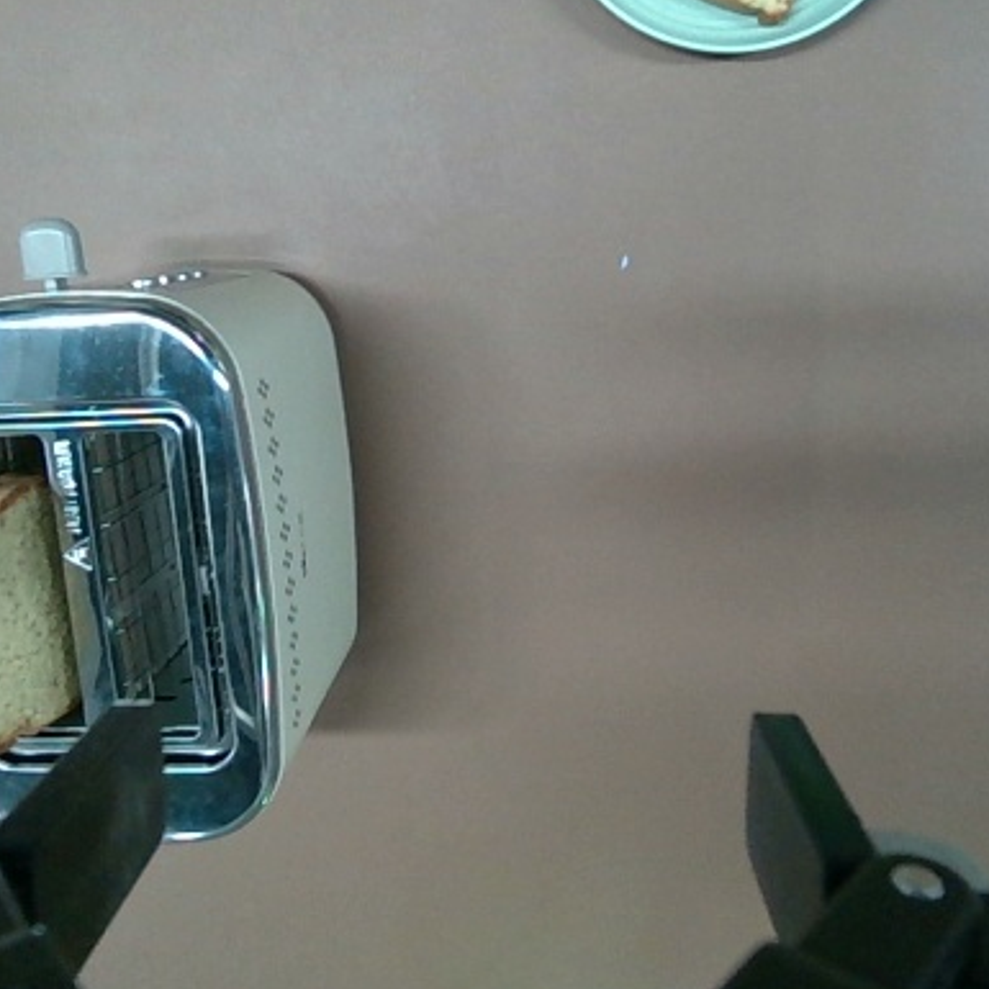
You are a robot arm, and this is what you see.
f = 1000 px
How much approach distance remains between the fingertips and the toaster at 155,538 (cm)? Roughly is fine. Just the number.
27
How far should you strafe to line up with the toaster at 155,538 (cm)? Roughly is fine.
left 15
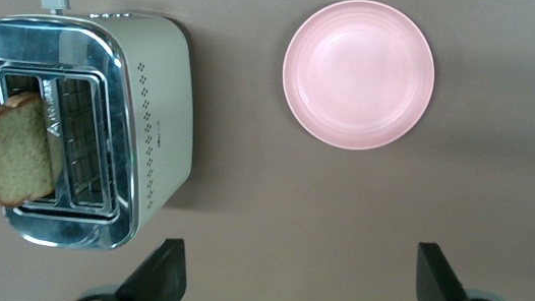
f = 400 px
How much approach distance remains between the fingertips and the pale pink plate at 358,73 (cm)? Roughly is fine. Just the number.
39
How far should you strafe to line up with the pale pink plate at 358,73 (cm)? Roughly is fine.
right 5
